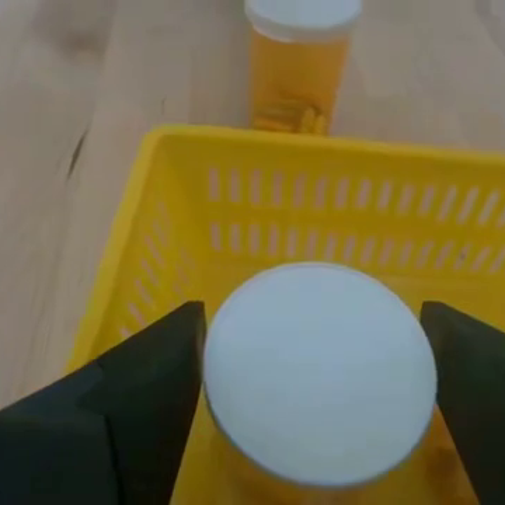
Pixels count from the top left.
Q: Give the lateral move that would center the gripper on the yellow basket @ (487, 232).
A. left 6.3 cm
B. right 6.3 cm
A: B.
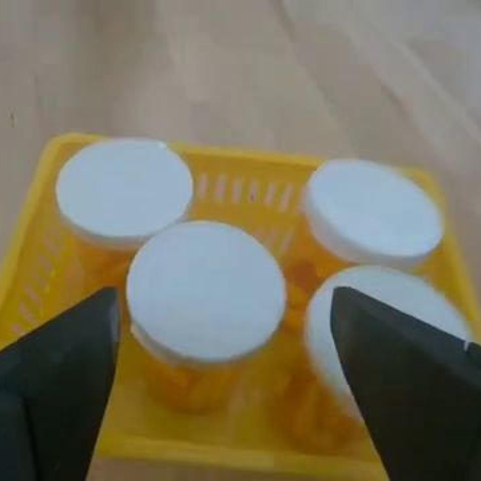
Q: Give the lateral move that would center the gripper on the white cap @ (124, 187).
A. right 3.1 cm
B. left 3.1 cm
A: B.
